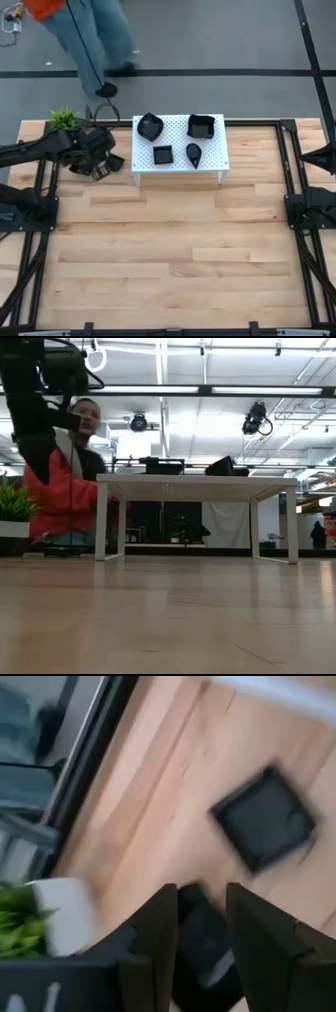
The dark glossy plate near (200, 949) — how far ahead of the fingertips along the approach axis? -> 9 cm
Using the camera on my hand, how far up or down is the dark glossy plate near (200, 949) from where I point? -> 9 cm down
